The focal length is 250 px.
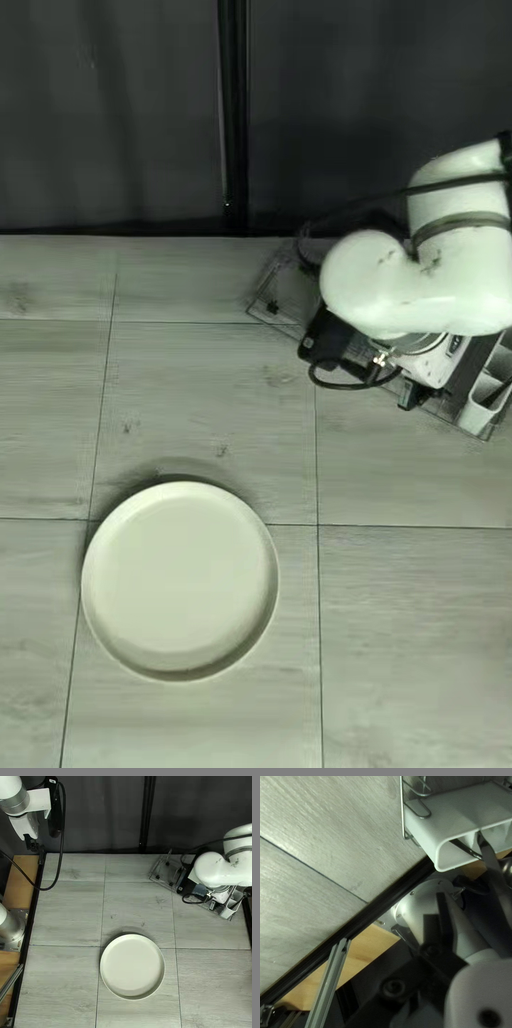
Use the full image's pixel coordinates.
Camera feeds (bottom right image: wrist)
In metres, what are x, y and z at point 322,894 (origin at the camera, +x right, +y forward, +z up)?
(-0.089, 0.371, 0.011)

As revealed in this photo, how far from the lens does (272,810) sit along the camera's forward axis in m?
0.269

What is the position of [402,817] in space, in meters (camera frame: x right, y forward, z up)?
(0.021, 0.316, 0.106)

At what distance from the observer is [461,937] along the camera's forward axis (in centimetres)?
37.1

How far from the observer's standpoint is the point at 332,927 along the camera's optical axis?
1.417ft

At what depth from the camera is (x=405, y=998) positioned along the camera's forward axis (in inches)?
3.74

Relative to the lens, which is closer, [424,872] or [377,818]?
[377,818]

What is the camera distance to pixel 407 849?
14.61 inches

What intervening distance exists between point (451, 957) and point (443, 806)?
23.1 centimetres

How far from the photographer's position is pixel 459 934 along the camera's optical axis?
0.375 m

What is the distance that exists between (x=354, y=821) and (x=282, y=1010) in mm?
435

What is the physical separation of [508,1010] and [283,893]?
0.328 metres

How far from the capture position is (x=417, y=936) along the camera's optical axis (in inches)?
17.87

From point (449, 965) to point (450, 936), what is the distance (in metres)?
0.015

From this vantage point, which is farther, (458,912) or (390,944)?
(390,944)

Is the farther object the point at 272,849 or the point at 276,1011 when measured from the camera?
the point at 276,1011

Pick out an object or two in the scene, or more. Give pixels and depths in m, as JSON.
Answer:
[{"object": "white plastic holder", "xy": [476, 813], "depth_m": 0.265}]

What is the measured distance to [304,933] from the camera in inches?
16.38
